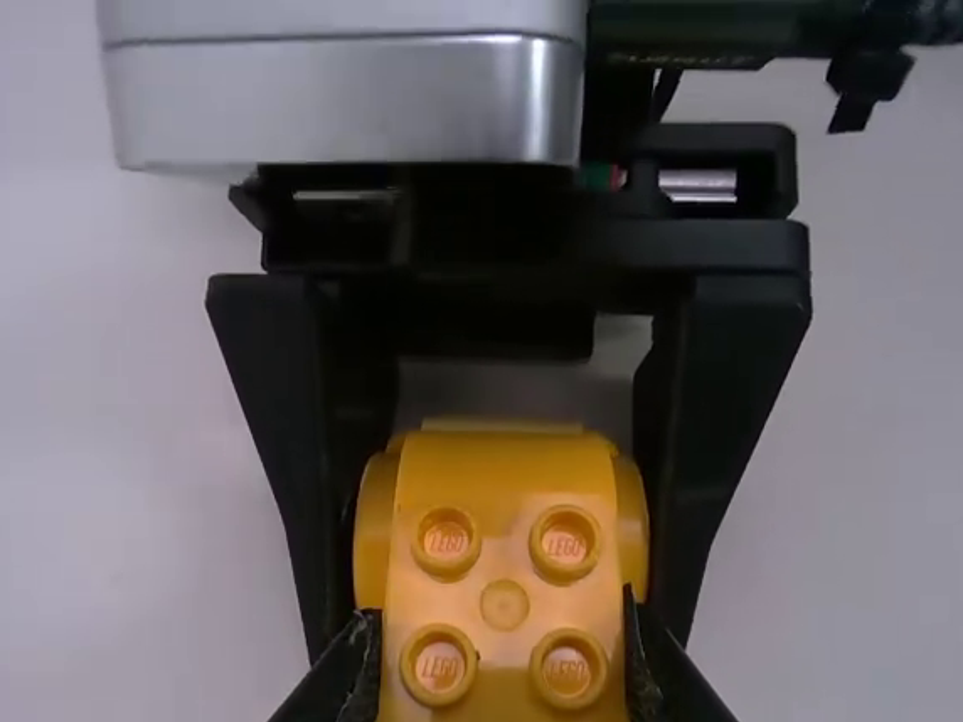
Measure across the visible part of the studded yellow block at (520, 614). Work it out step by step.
True span ≈ 3.3 cm
Endpoints: (381, 614), (623, 614)
Span in pixels = 623 - 381 = 242 px
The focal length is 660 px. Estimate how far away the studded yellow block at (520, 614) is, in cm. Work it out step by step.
Distance = focal length × true span / span in pixels = 660 × 3.3 / 242 = 9.0 cm
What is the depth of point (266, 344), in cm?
11.2
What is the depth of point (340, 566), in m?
0.122
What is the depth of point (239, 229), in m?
0.203
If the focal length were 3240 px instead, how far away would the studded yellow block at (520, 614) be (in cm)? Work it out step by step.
Distance = focal length × true span / span in pixels = 3240 × 3.3 / 242 = 44.2 cm
